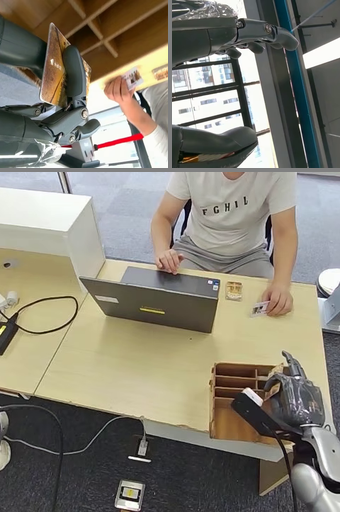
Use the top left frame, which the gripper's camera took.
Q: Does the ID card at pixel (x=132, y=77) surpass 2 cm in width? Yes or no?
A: Yes.
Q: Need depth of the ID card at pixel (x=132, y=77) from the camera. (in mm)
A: 452 mm.
